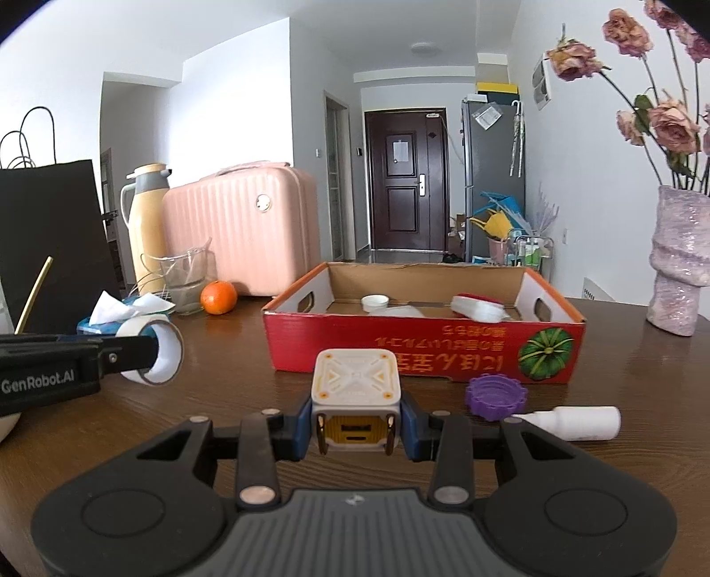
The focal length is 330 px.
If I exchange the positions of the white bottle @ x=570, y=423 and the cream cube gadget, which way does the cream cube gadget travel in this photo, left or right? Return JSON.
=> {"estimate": "right"}
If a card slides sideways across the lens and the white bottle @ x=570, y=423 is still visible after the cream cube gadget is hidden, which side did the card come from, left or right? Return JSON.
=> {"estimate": "left"}
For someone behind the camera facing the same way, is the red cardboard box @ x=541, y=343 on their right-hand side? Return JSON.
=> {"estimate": "yes"}
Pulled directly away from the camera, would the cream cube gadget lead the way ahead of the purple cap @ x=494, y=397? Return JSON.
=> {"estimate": "no"}
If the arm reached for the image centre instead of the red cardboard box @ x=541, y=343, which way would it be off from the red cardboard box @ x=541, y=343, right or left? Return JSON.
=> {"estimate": "left"}
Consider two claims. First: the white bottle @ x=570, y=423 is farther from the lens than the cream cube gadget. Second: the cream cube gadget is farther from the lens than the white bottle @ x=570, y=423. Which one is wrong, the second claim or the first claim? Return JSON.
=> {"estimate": "the second claim"}
